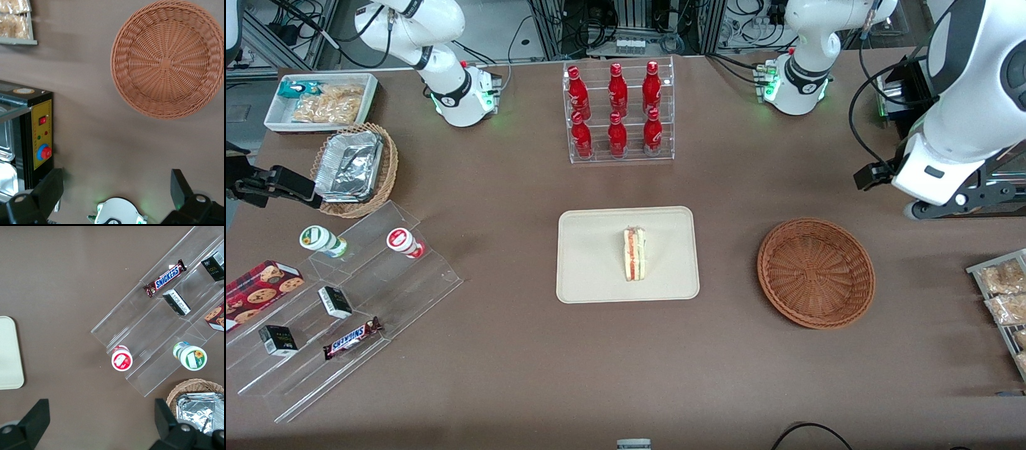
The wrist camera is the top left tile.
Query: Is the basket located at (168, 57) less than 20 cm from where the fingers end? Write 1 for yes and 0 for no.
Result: 0
